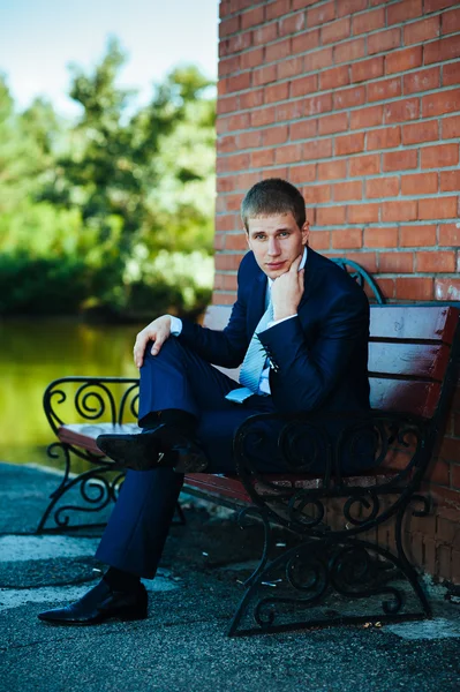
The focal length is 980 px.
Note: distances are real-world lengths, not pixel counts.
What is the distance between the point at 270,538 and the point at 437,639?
66cm

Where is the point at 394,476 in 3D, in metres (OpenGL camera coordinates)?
(0.61, -0.48, -3.61)

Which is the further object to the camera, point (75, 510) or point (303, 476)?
point (75, 510)

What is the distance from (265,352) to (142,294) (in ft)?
92.0

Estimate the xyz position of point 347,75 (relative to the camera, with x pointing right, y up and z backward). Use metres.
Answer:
(0.56, 1.29, -4.70)

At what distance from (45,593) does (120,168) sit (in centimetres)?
3793

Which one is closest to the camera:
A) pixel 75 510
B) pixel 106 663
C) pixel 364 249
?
pixel 106 663

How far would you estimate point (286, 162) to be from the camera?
514cm

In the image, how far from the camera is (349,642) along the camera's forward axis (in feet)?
10.9

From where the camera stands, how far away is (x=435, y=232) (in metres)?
4.14

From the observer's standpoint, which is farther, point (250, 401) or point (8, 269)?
point (8, 269)

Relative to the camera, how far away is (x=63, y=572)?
165 inches

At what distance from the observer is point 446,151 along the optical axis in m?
4.08

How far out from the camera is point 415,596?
12.7 ft

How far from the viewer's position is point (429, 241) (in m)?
4.16

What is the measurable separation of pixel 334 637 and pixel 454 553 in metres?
0.83

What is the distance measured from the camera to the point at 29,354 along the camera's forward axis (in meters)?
18.3

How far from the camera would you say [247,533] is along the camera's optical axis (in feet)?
16.6

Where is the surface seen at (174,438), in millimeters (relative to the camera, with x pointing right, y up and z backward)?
(-185, -310, -3281)

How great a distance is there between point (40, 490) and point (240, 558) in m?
2.00

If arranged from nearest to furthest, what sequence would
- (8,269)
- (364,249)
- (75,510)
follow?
(364,249) < (75,510) < (8,269)

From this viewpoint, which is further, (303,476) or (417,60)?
(417,60)

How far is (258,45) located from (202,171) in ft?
108
